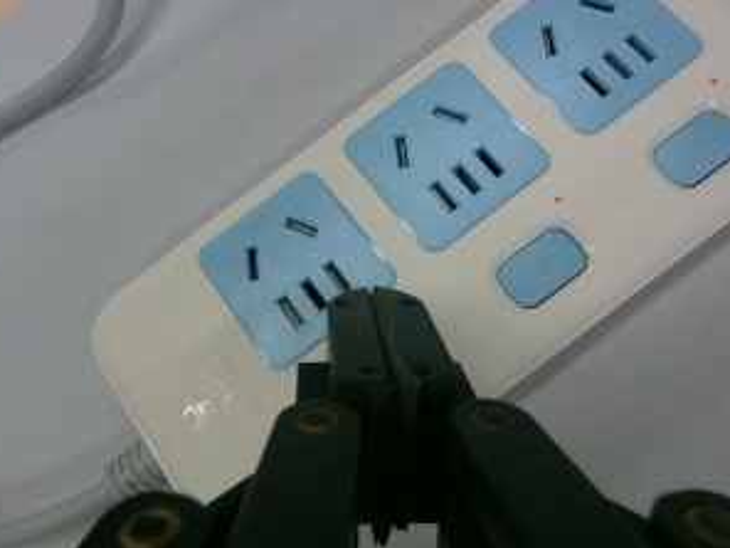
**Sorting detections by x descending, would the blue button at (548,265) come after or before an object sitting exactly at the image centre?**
before

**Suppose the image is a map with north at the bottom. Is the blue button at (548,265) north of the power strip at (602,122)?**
yes

